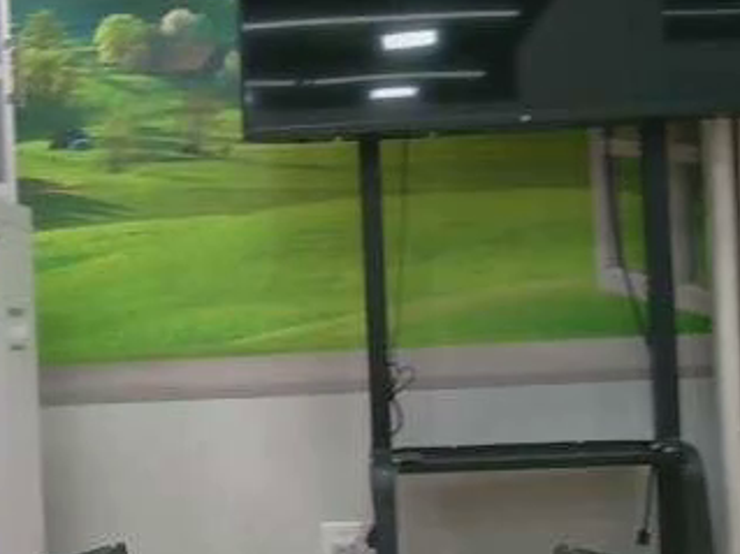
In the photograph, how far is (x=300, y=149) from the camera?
1.837 meters

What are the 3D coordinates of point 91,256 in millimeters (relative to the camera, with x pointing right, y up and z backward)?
(-573, 43, -1842)

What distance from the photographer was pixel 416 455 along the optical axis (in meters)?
1.634

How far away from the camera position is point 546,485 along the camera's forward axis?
5.815 feet

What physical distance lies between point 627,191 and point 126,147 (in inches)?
39.23

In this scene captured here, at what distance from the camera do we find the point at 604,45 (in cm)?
158.6

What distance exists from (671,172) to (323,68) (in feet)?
2.265

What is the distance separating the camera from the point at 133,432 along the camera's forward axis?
1.813 meters

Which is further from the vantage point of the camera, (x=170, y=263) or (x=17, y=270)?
(x=170, y=263)

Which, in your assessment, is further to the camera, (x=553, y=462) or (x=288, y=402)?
(x=288, y=402)

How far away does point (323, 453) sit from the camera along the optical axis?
1797 millimetres

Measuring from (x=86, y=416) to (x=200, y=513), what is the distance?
309 mm

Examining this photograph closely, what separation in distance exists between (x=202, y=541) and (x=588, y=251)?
956 millimetres

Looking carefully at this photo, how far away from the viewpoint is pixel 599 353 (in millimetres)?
1795

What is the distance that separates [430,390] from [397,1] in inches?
28.56

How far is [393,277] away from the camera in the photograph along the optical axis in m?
1.817

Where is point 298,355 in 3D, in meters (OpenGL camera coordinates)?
(-0.146, -0.159, -1.813)

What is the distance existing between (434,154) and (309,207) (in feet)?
0.873

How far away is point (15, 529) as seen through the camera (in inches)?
56.80

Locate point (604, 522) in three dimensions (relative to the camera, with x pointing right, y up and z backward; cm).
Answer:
(45.2, -47.9, -177.0)

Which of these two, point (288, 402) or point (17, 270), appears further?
point (288, 402)
